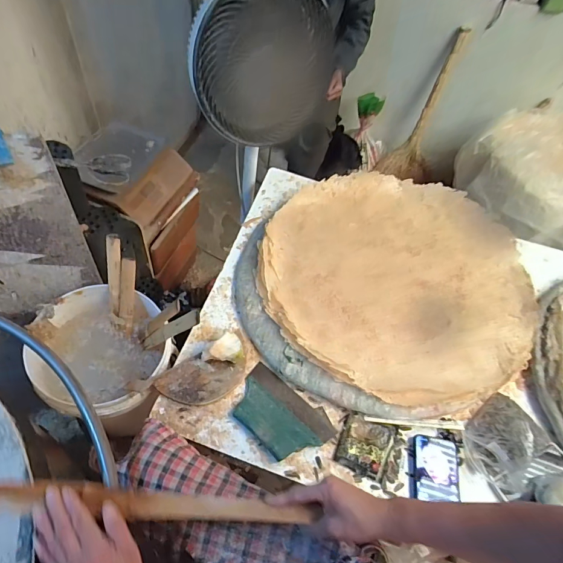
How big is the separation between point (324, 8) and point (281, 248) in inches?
17.72

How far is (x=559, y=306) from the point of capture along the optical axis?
885 mm

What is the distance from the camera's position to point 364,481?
63.1 cm

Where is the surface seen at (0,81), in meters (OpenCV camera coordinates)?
(-0.793, -0.549, 1.004)

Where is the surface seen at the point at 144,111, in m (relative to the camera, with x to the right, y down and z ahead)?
(-0.645, -0.759, 1.705)

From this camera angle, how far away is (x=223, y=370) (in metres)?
0.695

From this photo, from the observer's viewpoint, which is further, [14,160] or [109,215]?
[109,215]

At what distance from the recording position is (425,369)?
0.764 meters

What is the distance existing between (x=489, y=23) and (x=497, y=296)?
4.601ft

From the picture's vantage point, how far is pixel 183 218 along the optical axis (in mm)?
1323

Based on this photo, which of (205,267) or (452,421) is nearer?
(452,421)

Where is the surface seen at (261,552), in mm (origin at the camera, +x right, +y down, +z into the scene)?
(-28, 365, 442)

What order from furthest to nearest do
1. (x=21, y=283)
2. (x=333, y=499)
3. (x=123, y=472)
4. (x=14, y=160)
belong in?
(x=21, y=283), (x=14, y=160), (x=123, y=472), (x=333, y=499)

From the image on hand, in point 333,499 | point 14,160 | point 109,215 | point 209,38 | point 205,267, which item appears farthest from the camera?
point 205,267

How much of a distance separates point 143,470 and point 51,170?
0.570 m

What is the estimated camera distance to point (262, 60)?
30.38 inches

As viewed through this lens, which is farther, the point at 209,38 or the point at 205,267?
the point at 205,267

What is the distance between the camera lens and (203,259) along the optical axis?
1721mm

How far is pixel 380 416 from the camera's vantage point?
697 mm

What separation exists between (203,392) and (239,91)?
1.995ft

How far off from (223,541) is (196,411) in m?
0.238

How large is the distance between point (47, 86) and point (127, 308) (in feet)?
2.858

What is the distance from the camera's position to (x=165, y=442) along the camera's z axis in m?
0.536
